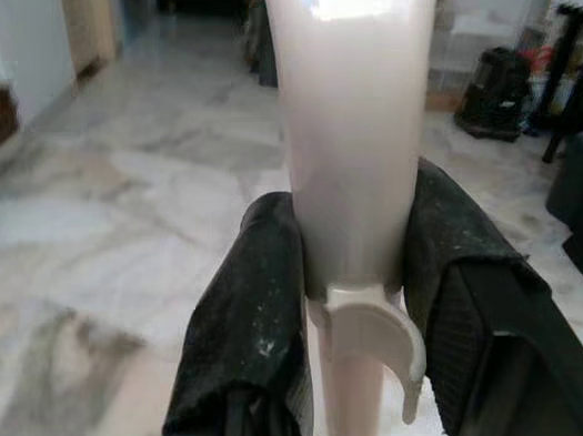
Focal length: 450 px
Work out how far the spot at pixel (23, 371) is from the camera's viewpoint.
Answer:
94.7 centimeters.
Estimate how far from the lens the spot at pixel (46, 275) is.
Answer:
117.5 centimeters.
Which of the spot at pixel (331, 221) and the spot at pixel (61, 337) is at the front, depth-wise?
Answer:
The spot at pixel (331, 221).
closer one? the spot at pixel (109, 375) / the spot at pixel (335, 118)
Answer:
The spot at pixel (335, 118).
Distance, the spot at pixel (331, 221) to the spot at pixel (109, 375)?
Answer:
101.3 centimeters.
What's the distance to the spot at pixel (406, 193) from the camera position?
Answer:
7.3 centimeters.
